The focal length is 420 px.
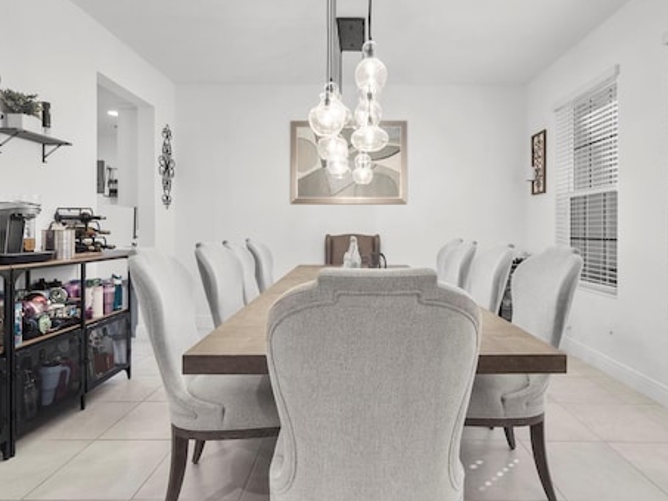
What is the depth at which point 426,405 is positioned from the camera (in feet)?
2.90

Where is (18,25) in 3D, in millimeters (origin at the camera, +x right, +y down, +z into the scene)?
(-1848, -1325, 2539)

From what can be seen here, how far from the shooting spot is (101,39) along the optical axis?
132 inches

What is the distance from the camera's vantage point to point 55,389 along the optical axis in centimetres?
245

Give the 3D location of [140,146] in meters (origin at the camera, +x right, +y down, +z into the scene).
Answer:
(-1.95, -1.06, 4.37)

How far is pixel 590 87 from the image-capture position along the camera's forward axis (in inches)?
131

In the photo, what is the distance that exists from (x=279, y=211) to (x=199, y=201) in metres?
0.91

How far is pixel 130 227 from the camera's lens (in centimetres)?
427

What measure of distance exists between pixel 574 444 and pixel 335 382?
1.88 m

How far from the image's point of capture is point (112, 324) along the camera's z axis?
3.02m

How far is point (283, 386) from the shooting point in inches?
35.7

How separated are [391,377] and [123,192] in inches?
172

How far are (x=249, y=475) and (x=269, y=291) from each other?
0.90 meters

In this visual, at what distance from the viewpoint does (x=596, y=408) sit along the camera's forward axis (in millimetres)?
2534

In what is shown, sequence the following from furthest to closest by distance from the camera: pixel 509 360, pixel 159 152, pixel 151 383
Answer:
1. pixel 159 152
2. pixel 151 383
3. pixel 509 360

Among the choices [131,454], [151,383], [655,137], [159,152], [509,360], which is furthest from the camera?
[159,152]

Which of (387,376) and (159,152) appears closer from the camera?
(387,376)

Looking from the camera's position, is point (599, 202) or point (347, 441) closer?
point (347, 441)

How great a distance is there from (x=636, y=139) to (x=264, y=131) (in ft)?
11.4

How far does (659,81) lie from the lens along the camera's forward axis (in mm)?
2557

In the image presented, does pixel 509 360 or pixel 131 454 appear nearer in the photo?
pixel 509 360

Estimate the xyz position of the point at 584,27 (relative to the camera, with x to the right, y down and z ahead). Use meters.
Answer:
(1.99, -1.77, 3.21)

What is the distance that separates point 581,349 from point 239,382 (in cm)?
314
